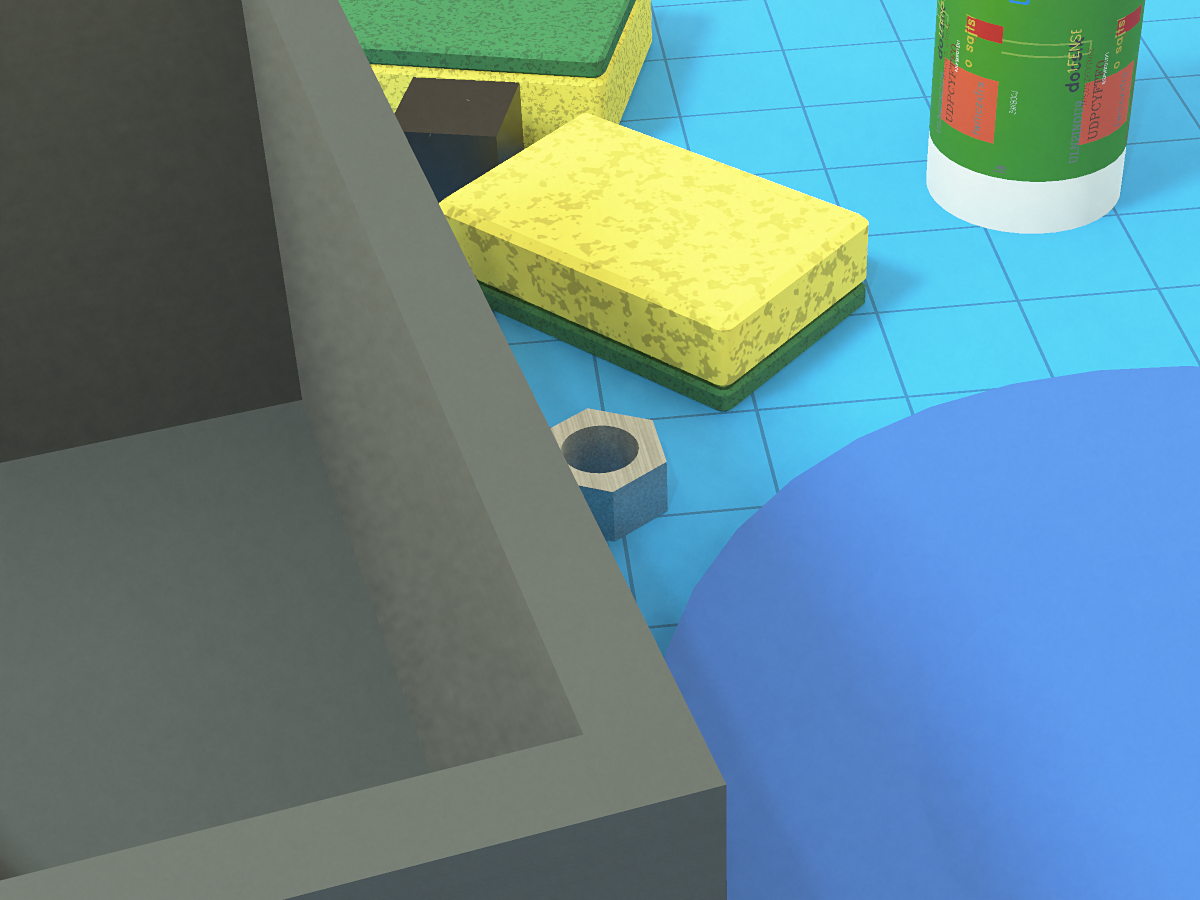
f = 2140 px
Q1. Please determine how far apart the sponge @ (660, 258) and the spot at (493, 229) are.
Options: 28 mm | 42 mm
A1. 42 mm

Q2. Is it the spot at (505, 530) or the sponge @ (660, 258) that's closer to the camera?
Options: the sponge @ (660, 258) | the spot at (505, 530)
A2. the spot at (505, 530)

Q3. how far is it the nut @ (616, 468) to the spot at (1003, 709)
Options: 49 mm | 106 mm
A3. 106 mm

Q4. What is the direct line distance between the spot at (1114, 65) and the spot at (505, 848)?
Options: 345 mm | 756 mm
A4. 345 mm

